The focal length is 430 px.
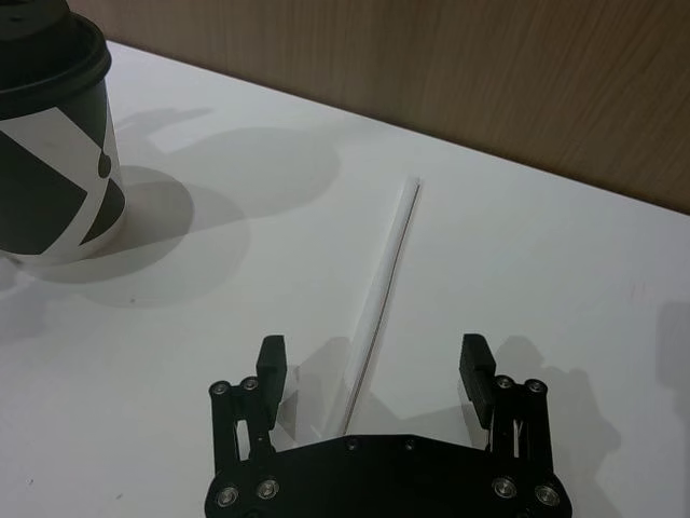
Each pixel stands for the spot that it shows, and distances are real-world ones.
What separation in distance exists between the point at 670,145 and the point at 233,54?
13.03 inches

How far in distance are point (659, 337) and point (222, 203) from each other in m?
0.264

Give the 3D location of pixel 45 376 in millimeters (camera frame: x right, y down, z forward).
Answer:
(-126, 49, 176)

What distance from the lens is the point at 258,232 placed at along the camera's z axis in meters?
0.244

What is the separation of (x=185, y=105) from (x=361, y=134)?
0.450 feet

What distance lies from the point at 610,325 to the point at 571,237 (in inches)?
2.61

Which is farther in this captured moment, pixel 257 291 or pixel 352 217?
pixel 352 217

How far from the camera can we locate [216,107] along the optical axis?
0.327 m

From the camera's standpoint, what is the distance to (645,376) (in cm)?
21.8

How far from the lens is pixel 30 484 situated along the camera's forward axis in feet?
0.500

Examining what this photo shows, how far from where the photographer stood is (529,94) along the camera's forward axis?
11.39 inches

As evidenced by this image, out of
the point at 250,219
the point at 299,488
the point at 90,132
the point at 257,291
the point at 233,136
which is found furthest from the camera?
the point at 233,136

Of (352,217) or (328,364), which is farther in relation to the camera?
(352,217)

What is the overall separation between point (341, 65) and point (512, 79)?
0.125 m

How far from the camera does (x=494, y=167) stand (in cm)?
31.3

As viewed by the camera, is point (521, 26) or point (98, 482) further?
point (521, 26)

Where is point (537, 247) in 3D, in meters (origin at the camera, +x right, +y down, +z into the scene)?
(0.121, -0.007, 0.269)

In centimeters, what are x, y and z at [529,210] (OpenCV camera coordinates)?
(12.5, -3.3, 28.9)

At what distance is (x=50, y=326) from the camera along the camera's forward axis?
0.622 feet

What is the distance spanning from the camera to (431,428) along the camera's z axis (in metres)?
0.186

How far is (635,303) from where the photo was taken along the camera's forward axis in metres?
0.250

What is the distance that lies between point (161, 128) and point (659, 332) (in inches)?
13.51

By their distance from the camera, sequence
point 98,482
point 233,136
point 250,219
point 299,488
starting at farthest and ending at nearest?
point 233,136
point 250,219
point 98,482
point 299,488
